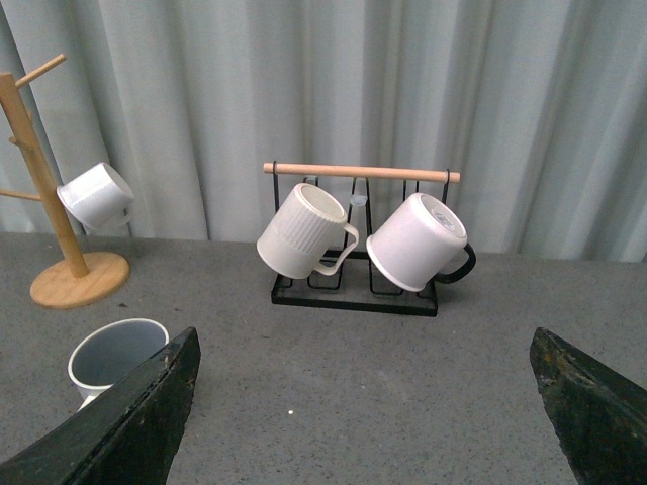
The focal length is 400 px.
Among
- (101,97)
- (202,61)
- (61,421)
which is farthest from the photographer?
(101,97)

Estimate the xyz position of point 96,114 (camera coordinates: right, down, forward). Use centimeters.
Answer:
(-35.6, -20.8, 62.4)

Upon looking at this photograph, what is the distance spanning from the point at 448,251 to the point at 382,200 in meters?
0.145

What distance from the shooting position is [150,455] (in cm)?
7.6

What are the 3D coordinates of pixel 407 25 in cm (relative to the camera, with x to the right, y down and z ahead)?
(11.5, -30.5, 54.8)

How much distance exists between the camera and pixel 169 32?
53.9cm

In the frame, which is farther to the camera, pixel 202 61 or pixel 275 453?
pixel 202 61

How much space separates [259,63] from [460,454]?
0.521m

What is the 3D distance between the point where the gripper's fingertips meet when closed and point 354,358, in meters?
0.386

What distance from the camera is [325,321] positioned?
524 mm

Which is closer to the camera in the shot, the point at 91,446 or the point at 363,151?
the point at 91,446

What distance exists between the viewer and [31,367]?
0.459 metres

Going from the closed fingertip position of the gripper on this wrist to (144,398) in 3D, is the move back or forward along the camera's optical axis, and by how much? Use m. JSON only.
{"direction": "back", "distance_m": 0.028}

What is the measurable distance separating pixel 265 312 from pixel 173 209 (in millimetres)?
269

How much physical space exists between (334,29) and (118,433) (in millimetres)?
570

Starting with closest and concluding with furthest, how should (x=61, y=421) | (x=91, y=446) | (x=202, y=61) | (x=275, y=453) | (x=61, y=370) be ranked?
(x=91, y=446) < (x=275, y=453) < (x=61, y=421) < (x=61, y=370) < (x=202, y=61)

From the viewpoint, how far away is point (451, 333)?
50.4 centimetres

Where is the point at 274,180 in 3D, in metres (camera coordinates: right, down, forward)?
(-0.065, -0.087, 0.523)

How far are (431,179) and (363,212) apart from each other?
0.094 meters

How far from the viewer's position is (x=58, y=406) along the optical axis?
41.2 centimetres

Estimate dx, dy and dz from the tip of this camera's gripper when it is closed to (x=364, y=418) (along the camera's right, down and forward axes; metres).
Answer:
(0.032, 0.149, 0.300)

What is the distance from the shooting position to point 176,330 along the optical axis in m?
0.510

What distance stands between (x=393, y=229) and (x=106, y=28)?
1.480 feet

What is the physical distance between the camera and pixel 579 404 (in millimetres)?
82

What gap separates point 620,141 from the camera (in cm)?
56.6

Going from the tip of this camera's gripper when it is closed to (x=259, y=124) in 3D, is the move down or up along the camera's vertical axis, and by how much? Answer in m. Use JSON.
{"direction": "up", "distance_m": 0.202}

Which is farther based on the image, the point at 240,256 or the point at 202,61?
the point at 240,256
